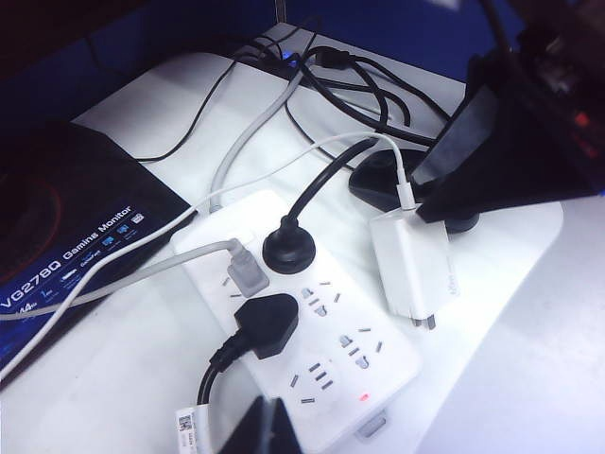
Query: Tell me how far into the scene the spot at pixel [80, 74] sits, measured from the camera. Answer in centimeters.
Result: 45.8 cm
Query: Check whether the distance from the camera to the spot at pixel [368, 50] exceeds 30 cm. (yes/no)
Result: yes
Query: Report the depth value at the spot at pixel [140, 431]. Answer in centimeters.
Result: 27.1 cm
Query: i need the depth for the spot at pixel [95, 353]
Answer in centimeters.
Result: 30.5 cm
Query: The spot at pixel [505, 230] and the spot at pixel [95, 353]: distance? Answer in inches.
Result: 12.8 in
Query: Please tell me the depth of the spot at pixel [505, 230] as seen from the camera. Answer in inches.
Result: 13.8 in
